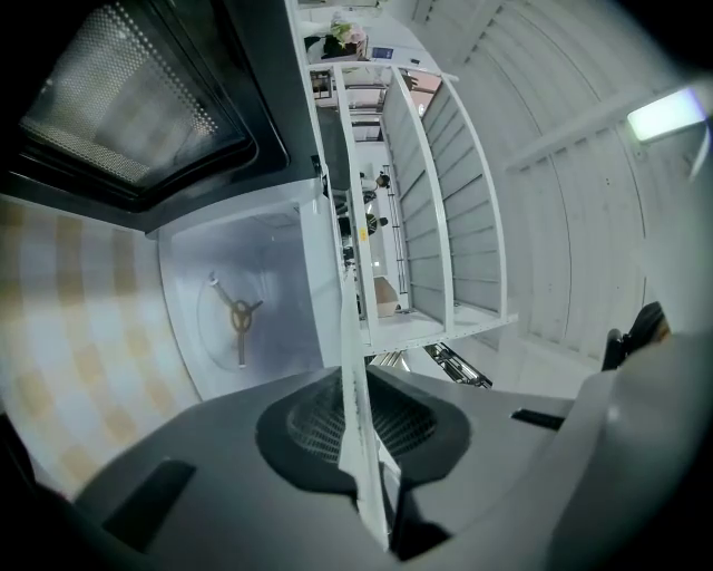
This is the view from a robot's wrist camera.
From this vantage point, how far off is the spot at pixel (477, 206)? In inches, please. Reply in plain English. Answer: Depth: 36.3 inches.
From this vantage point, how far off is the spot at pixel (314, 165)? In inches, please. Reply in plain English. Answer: Depth: 4.5 inches.
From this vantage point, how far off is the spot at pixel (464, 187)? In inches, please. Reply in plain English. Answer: Depth: 39.8 inches.
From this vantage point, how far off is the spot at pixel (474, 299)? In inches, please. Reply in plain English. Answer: Depth: 43.5 inches.
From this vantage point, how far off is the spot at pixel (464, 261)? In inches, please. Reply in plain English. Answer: Depth: 46.4 inches.
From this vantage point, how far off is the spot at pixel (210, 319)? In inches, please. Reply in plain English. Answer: Depth: 8.1 inches.
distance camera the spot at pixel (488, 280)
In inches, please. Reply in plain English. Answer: Estimated at 36.7 inches.
